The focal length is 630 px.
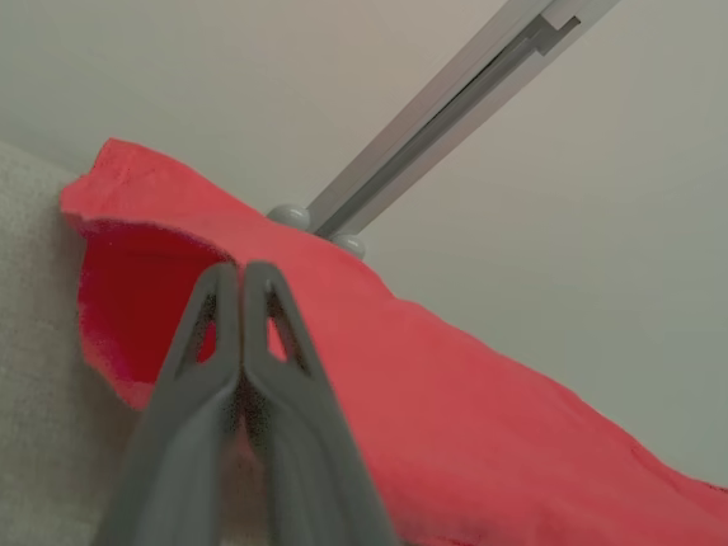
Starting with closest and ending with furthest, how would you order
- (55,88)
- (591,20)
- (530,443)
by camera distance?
(530,443) → (55,88) → (591,20)

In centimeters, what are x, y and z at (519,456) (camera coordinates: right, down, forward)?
(6.0, 7.3, 26.5)

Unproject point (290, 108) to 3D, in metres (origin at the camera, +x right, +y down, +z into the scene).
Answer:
(-0.061, -0.137, 0.511)

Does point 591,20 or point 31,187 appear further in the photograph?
point 591,20

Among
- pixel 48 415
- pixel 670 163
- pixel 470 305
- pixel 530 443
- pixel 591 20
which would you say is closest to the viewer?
pixel 48 415

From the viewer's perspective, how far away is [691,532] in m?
0.293

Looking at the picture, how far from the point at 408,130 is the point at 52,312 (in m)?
0.422

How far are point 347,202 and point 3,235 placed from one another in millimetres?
433

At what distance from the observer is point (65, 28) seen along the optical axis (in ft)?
1.401

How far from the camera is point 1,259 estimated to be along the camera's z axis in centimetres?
16.8

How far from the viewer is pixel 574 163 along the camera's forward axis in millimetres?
599

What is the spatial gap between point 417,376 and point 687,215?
513mm

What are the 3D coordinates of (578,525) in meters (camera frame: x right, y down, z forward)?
(0.080, 0.095, 0.257)

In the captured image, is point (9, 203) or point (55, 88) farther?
point (55, 88)

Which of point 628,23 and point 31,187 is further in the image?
point 628,23

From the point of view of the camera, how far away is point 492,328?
0.752 m

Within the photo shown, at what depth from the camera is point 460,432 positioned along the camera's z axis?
25.0 centimetres

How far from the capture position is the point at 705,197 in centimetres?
65.2

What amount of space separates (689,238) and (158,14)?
22.03 inches

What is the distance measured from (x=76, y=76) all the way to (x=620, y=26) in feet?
1.396

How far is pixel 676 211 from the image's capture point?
2.161 feet

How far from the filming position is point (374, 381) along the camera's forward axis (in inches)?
9.24

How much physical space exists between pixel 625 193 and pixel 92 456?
1.929ft
